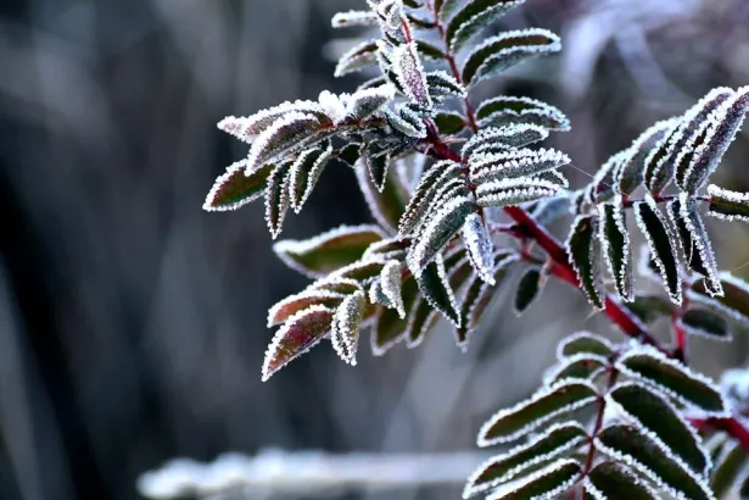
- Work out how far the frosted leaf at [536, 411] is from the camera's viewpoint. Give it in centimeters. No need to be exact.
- About 19 cm
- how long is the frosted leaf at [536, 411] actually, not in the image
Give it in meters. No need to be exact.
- About 0.02 m
